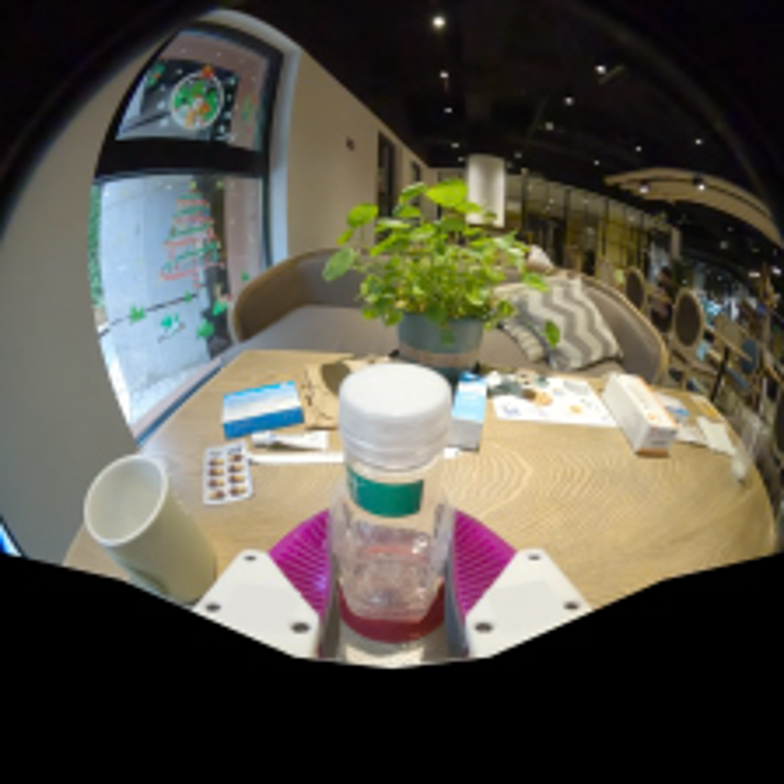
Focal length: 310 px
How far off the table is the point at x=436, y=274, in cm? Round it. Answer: 17 cm
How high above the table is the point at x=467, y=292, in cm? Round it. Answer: 16 cm
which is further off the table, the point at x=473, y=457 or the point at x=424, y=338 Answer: the point at x=424, y=338
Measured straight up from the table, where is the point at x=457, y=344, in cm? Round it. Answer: 8 cm
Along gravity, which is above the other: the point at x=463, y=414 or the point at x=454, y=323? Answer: the point at x=454, y=323
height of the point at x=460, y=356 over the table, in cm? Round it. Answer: 6 cm
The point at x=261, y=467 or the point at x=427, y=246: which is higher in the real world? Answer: the point at x=427, y=246
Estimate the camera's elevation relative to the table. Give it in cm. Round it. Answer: 23 cm
